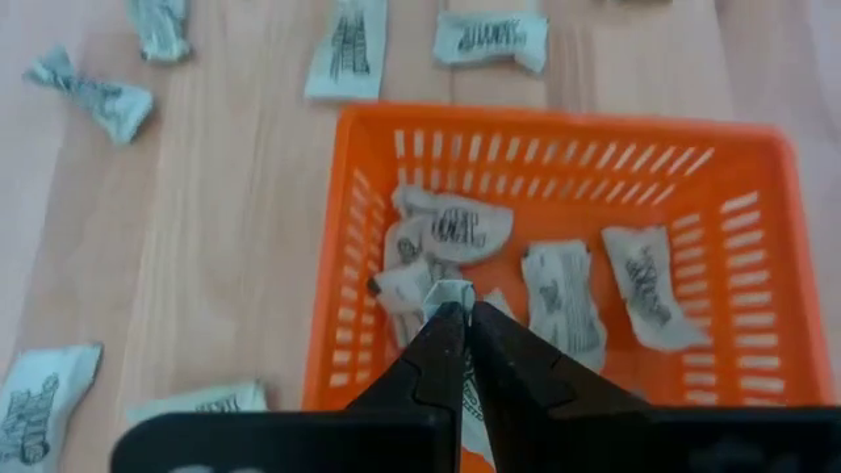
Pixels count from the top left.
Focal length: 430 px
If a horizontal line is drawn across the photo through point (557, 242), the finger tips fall below it.
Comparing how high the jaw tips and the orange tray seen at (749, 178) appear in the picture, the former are lower.
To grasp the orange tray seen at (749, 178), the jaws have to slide right.
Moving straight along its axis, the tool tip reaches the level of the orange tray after 5 cm.
